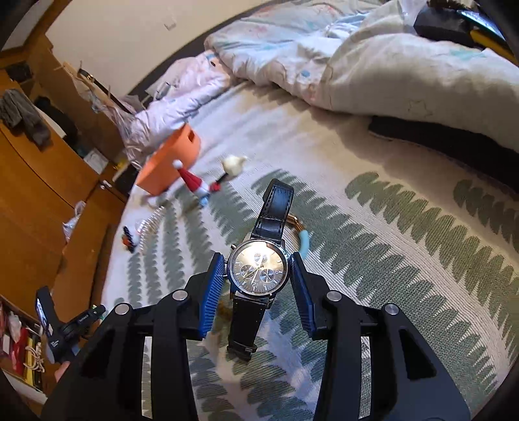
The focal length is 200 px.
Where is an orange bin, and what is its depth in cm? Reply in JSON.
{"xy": [159, 173], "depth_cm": 43.4}
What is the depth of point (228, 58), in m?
0.755
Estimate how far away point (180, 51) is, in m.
1.144
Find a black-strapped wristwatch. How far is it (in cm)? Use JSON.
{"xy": [258, 268], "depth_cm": 10.9}
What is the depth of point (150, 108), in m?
0.823
